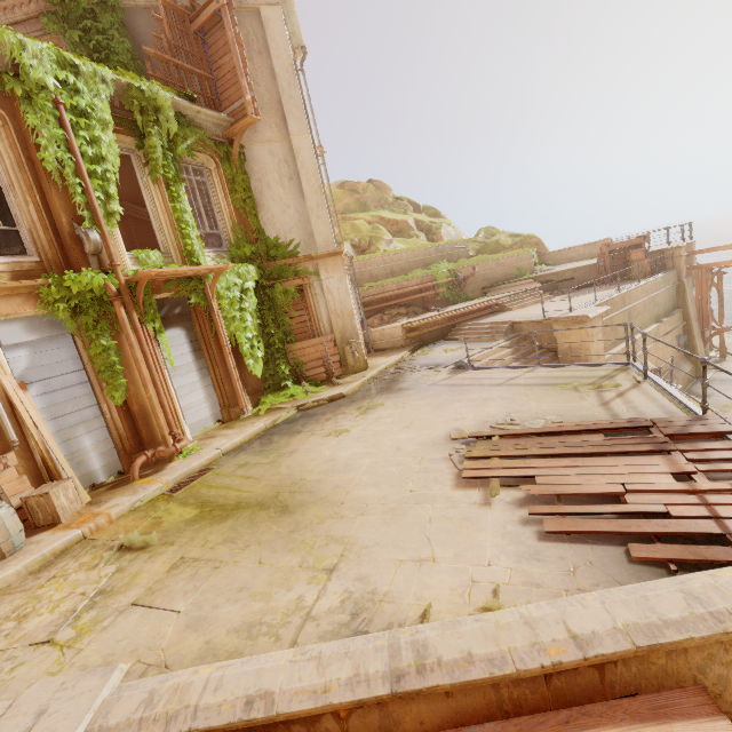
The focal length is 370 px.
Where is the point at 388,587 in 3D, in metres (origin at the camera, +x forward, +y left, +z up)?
(3.92, -0.24, -2.37)

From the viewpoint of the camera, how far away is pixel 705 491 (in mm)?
4129

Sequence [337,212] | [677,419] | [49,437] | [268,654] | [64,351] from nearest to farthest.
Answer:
[268,654] → [677,419] → [49,437] → [64,351] → [337,212]

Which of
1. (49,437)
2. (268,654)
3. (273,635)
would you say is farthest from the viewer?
(49,437)

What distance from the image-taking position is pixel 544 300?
18766 millimetres

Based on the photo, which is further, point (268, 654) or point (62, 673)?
point (62, 673)

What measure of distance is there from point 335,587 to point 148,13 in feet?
51.8

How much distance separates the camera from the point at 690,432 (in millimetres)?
5258

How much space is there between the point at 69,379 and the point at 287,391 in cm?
586

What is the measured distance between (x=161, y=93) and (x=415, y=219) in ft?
77.6

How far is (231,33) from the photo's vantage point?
10.6 m

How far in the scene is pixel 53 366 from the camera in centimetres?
775

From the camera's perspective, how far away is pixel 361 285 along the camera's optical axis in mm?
19453

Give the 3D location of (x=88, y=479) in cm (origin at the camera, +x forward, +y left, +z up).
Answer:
(811, 615, -252)

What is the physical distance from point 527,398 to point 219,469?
23.1 ft

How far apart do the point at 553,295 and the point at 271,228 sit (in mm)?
14467

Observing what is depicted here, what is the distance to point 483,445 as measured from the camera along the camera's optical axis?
625cm

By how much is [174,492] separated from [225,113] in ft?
38.0

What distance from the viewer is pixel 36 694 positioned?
2.20 meters

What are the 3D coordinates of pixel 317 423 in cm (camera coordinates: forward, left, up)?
(965, 128, -152)

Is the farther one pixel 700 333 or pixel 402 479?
pixel 700 333

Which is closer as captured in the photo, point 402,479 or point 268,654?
point 268,654

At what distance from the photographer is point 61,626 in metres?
4.42
